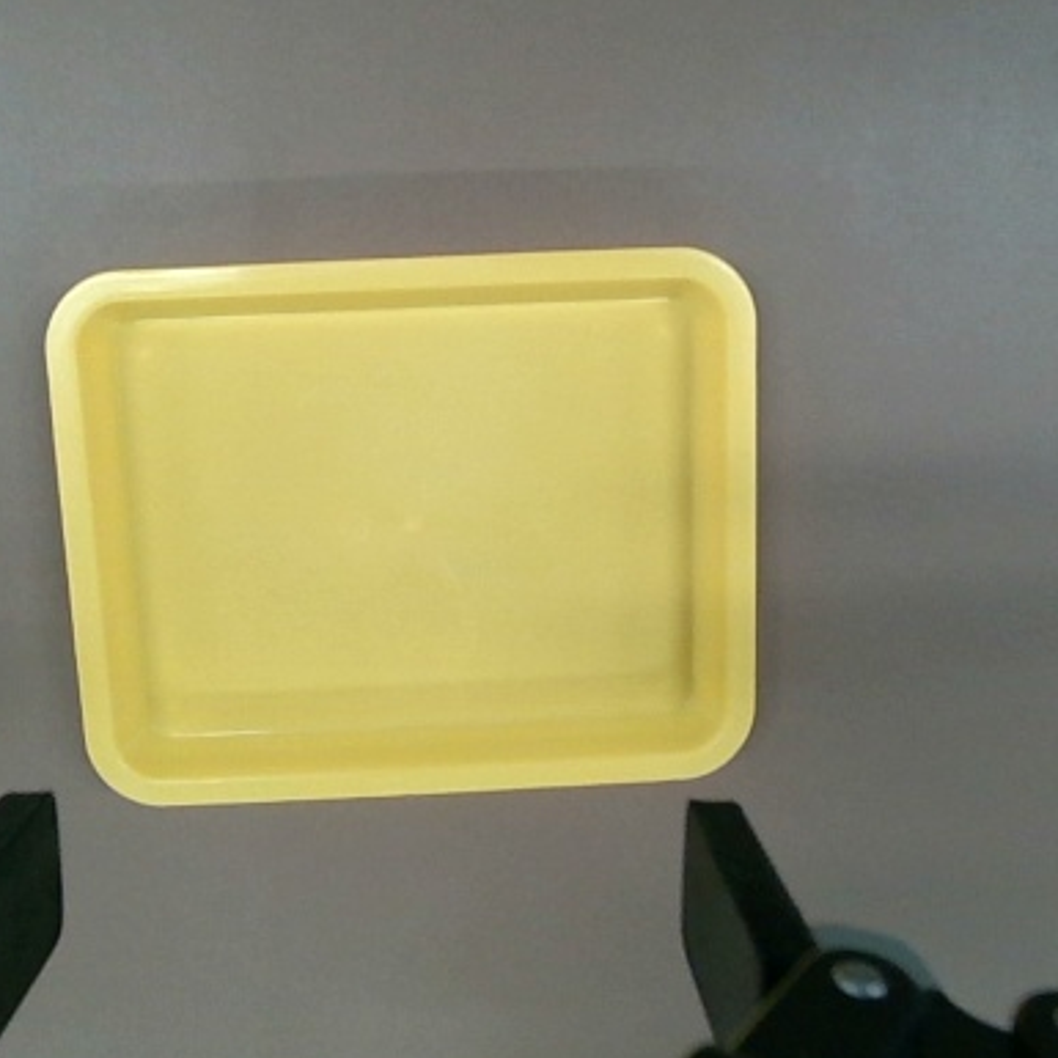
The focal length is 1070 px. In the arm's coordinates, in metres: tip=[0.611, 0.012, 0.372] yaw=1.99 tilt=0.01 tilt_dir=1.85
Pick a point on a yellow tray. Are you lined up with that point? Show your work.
Yellow tray: pixel (408, 518)
Spot straight below the gripper: (417, 470)
Offset right in the image ~ -0.005 m
Offset up in the image ~ -0.024 m
Image right, in the arm's axes = (cos(yaw), sin(yaw)) = (cos(1.99), sin(1.99)) = (-0.407, 0.913)
Image up, in the arm's axes = (-sin(yaw), cos(yaw)) = (-0.913, -0.407)
Move = offset right * image right + offset up * image up = -0.005 * (-0.407, 0.913) + (-0.024) * (-0.913, -0.407) = (0.024, 0.005) m
New position = tip + move = (0.611, 0.012) + (0.024, 0.005) = (0.635, 0.017) m
Distance to move = sqrt(0.024**2 + 0.005**2) = 0.025 m
Lined up (within 0.02 m)? 0.025 >= 0.02, so no
